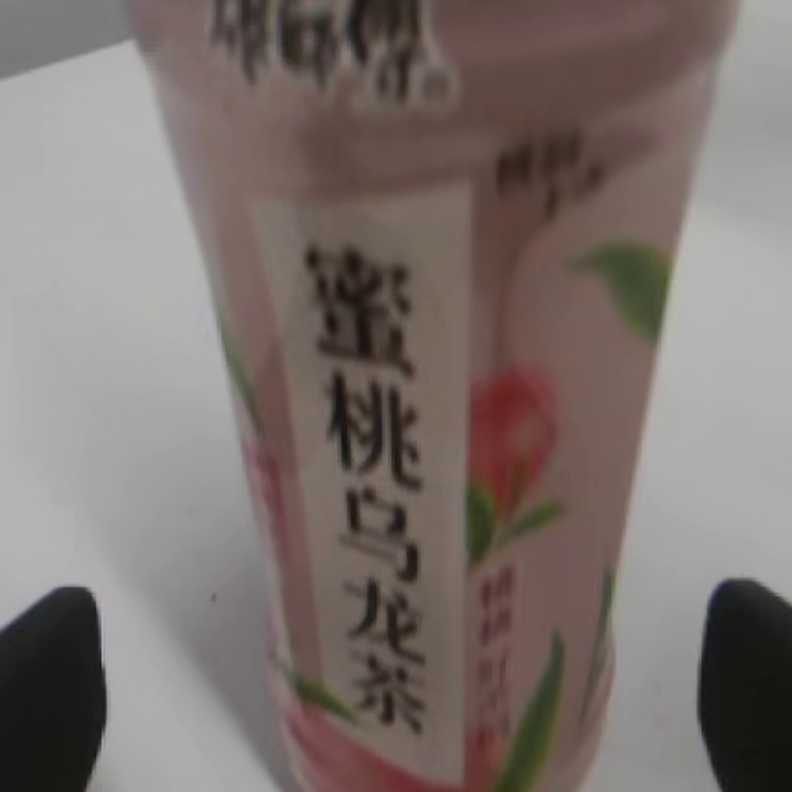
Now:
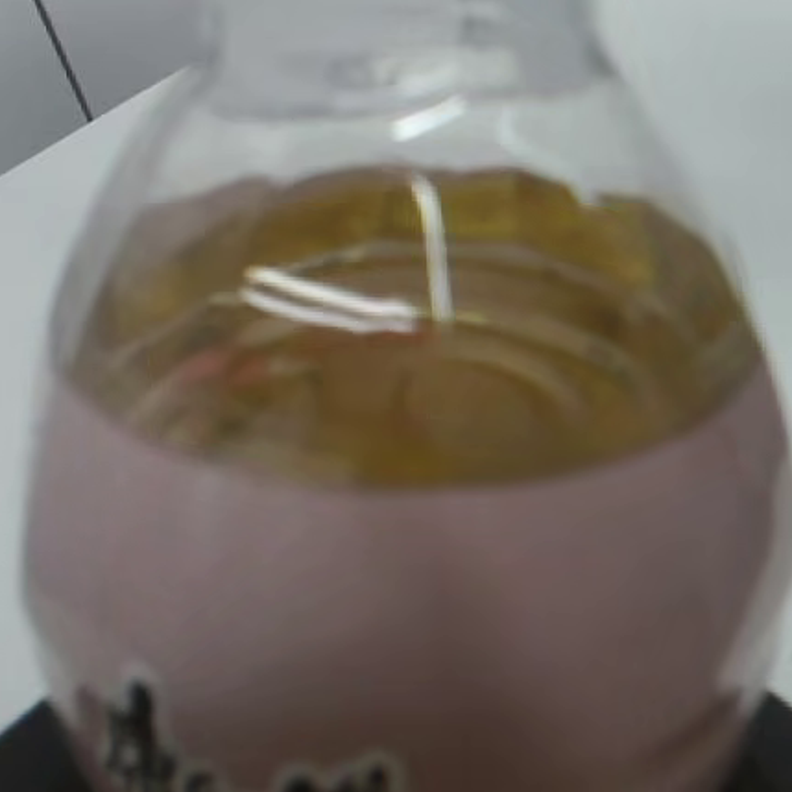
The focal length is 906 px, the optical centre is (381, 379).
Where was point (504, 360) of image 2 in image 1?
hidden
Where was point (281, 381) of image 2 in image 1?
hidden
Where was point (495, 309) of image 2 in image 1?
hidden
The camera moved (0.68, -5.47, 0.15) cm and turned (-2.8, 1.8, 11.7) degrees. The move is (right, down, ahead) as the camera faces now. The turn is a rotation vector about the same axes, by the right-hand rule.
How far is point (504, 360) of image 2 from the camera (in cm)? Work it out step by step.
Same point in image 1: hidden, so can't triangulate
Estimated depth ~ 30.7 cm
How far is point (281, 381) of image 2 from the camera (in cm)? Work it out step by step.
Same point in image 1: hidden, so can't triangulate
Estimated depth ~ 31.0 cm
